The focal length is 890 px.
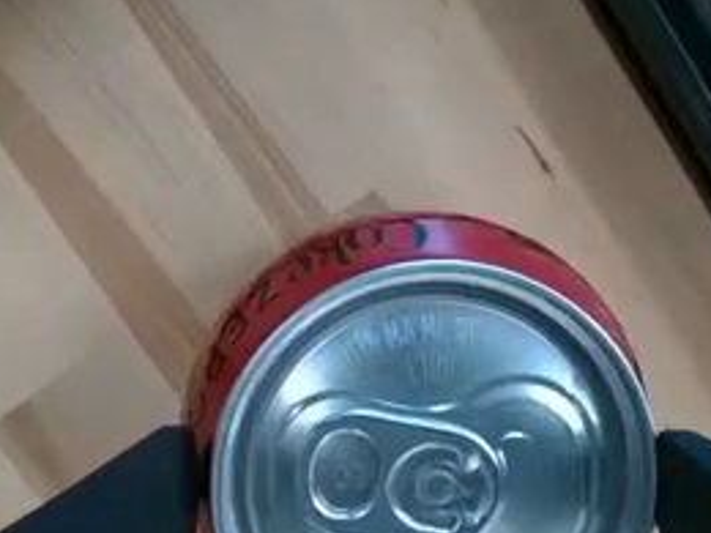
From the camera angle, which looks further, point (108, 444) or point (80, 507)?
point (108, 444)

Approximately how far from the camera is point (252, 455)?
105mm

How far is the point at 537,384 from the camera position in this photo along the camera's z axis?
0.356 ft

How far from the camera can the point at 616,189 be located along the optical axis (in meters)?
0.232

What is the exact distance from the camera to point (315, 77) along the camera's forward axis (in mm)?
224

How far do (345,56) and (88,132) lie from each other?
66 millimetres

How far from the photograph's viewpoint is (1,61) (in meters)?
0.218

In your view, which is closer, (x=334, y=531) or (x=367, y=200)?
(x=334, y=531)

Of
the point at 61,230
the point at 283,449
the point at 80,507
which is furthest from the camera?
the point at 61,230

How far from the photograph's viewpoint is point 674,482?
0.322 ft

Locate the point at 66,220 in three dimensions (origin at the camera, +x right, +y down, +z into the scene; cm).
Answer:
(-7.1, -1.1, 22.1)

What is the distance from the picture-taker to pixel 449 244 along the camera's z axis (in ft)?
0.356

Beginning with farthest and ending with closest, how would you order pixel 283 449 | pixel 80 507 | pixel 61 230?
pixel 61 230, pixel 283 449, pixel 80 507

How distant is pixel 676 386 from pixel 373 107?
0.110 metres

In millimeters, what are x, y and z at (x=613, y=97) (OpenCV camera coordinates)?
(67, -44, 231)

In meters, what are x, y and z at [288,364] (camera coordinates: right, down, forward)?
(-0.008, 0.012, 0.105)

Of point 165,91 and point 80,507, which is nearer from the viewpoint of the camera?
point 80,507

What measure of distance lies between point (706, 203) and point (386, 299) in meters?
0.158

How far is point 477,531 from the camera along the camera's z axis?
0.108 metres

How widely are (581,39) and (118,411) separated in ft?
0.496

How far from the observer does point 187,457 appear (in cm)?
9.6

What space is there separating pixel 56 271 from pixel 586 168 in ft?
0.450

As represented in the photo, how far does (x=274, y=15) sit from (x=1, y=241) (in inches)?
3.44
